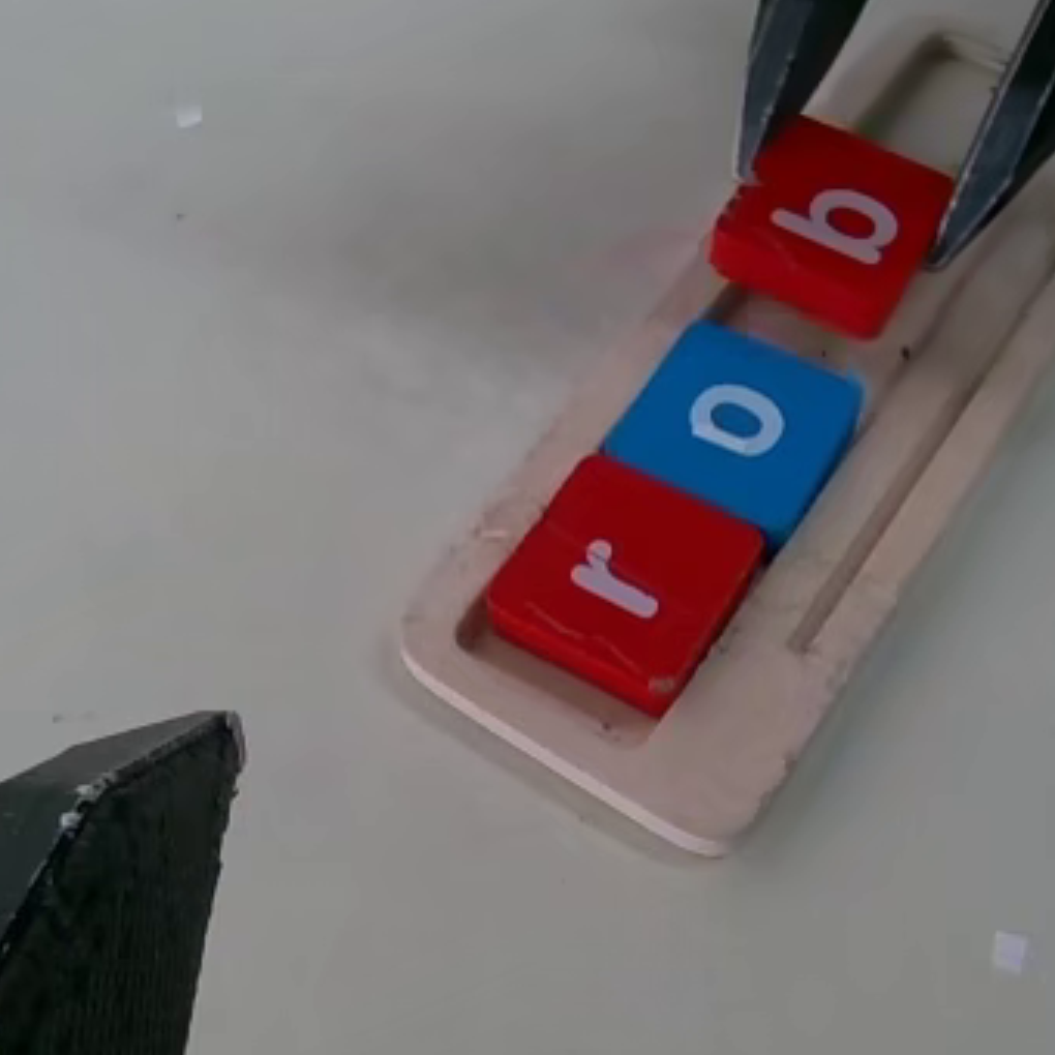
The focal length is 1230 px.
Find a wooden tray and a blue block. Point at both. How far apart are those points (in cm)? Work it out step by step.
Wooden tray: at (978, 327), depth ≈ 20.0 cm
Blue block: at (746, 426), depth ≈ 18.5 cm
Offset in the image plane ≈ 4.5 cm
Depth offset = 20.0 - 18.5 = 1.5 cm
Straight-line distance = √(offset in the image plane² + depth offset²) = √(4.5² + 1.5²) = 4.7 cm
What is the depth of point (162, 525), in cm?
19.0
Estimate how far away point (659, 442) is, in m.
0.183
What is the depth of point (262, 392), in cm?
20.1
